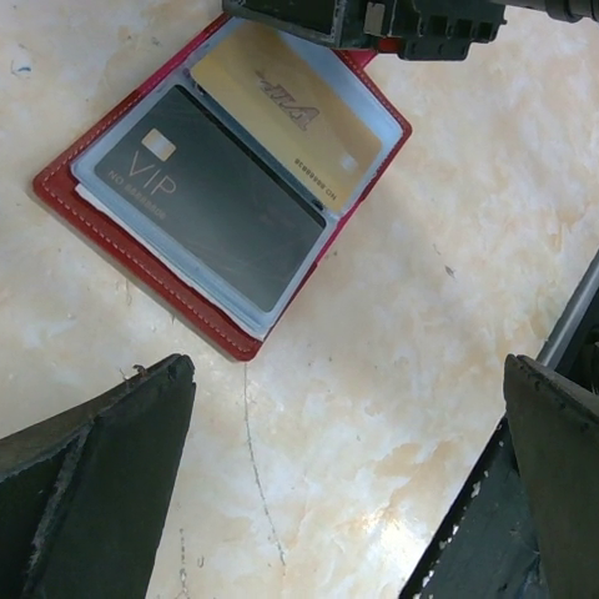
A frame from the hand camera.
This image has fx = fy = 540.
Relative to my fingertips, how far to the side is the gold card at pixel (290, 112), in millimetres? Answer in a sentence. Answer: Centering the tool tip on the gold card at pixel (290, 112) calls for a sideways translation of 26 mm left.
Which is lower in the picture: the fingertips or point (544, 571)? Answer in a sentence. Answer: Point (544, 571) is lower in the picture.
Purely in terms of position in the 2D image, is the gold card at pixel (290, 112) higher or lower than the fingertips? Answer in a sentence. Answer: The gold card at pixel (290, 112) is higher in the 2D image.
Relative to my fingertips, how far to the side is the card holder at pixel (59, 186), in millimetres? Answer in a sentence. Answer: Centering the tool tip on the card holder at pixel (59, 186) calls for a sideways translation of 102 mm left.
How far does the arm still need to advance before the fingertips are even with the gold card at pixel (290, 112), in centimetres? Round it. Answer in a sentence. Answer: To be level with the gold card at pixel (290, 112), the gripper must still advance 14 cm.
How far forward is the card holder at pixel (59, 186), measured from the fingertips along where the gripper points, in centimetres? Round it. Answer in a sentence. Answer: For the fingertips to be even with the card holder at pixel (59, 186), the arm must advance 7 cm.
